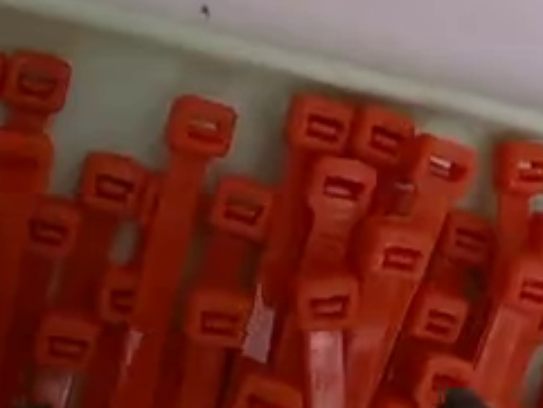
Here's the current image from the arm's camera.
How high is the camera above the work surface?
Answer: 14.0 cm
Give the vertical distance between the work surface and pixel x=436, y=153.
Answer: 1.9 cm
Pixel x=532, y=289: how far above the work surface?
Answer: 1.9 cm
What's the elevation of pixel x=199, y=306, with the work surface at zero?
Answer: 1.6 cm
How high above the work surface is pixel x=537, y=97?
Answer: 0.0 cm
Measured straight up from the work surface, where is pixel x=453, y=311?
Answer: 1.6 cm
